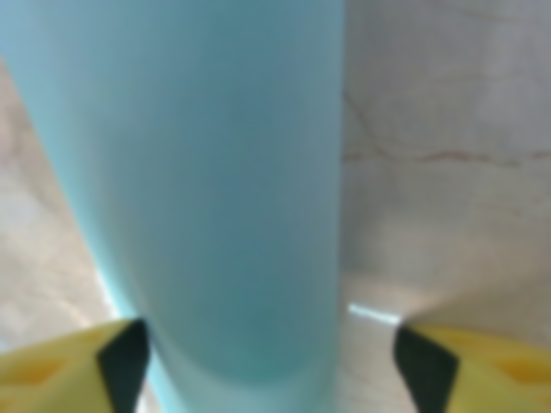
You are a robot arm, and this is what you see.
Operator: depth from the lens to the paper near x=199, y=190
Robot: About 0.075 metres from the camera.
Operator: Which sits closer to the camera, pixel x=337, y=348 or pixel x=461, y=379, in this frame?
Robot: That's pixel x=461, y=379.
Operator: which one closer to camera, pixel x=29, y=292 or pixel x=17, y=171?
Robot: Going with pixel x=17, y=171.
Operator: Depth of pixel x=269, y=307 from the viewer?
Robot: I'd say 0.089 metres.
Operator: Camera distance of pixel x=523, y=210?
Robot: Close to 0.063 metres.
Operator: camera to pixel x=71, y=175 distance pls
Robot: Maybe 0.091 metres.
